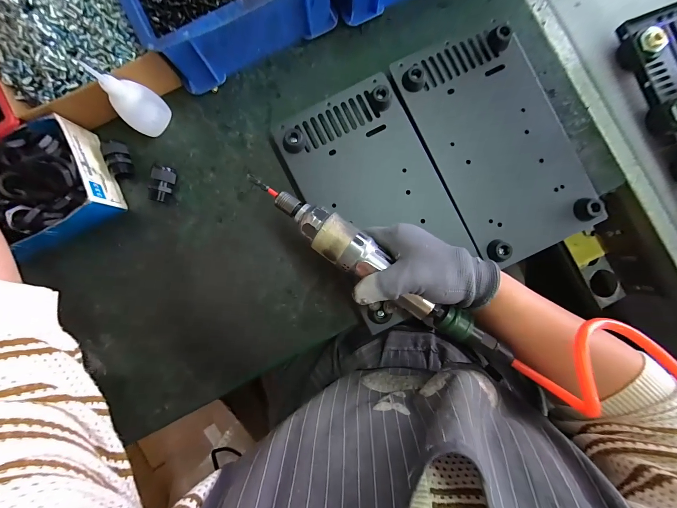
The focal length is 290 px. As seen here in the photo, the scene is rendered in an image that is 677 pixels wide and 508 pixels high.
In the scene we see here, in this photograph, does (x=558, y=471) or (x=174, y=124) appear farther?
(x=174, y=124)

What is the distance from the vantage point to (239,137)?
0.346 m

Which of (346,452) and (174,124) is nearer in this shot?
(346,452)

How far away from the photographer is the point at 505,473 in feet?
0.622

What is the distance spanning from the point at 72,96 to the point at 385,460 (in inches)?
17.99

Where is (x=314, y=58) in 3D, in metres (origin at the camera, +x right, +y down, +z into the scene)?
(-0.030, -0.239, 0.350)

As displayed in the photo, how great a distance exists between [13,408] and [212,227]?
0.220m

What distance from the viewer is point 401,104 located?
0.329 metres

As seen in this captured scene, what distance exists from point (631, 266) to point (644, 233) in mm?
53

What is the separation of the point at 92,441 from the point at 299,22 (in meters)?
0.429

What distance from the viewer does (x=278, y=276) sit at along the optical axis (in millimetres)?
341

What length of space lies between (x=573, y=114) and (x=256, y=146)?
38.2cm

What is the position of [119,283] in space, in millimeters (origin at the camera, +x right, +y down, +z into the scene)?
(-263, 35, 342)

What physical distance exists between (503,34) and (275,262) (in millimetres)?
364

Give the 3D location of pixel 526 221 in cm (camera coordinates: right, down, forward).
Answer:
(21.4, -3.7, 32.5)

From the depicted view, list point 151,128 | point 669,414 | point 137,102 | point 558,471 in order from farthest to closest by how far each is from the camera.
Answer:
point 151,128 → point 137,102 → point 669,414 → point 558,471

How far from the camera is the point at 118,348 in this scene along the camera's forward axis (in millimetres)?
336

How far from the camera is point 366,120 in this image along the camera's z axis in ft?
1.086

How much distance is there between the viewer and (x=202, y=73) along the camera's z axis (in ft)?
1.046

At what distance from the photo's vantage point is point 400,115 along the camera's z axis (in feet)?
1.075

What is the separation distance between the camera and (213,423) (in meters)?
0.685

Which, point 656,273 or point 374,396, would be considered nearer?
point 374,396

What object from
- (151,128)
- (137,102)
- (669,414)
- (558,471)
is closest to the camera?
(558,471)
